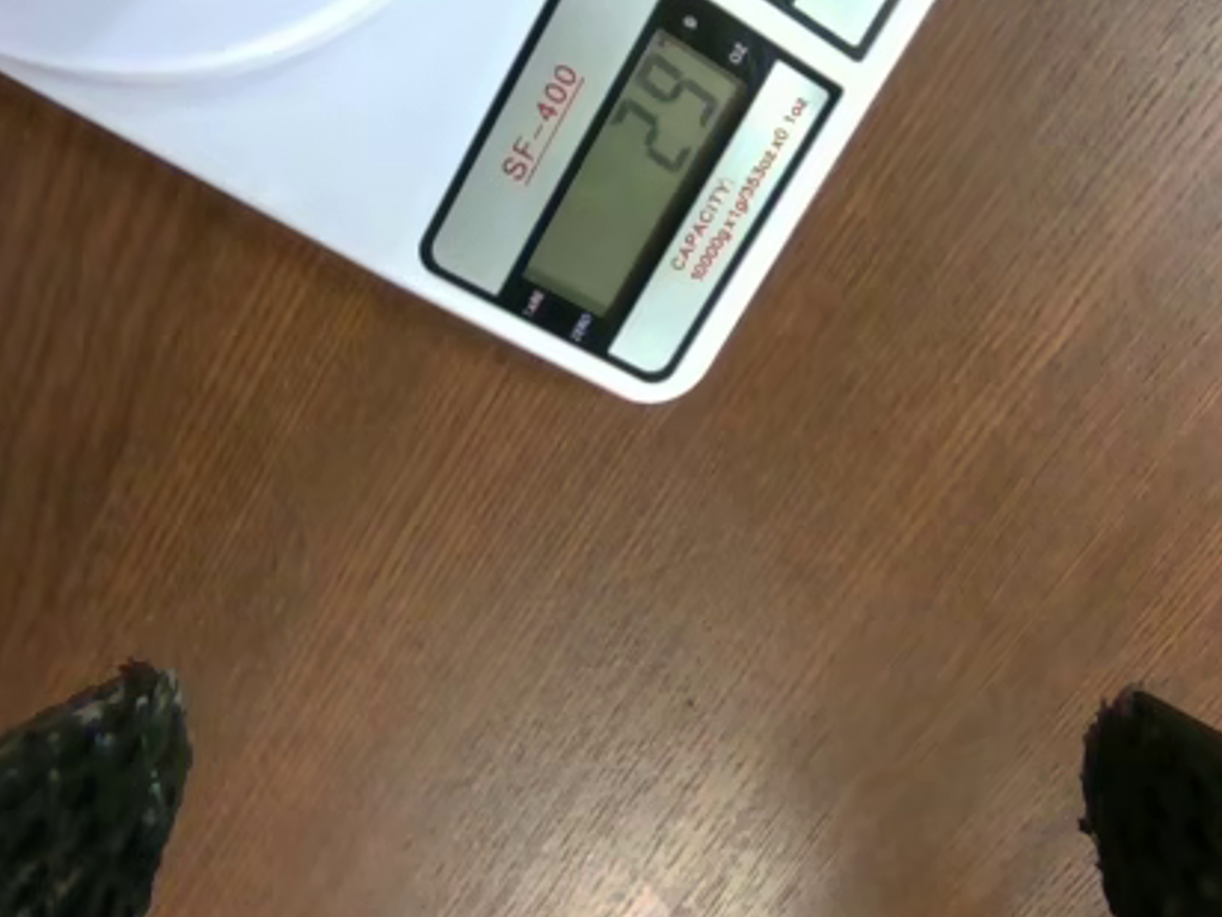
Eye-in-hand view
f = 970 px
the display seen at (683, 96) length	5.2cm
the display seen at (683, 96) - width	1.8cm
the display seen at (683, 96) distance from lens	17.9cm
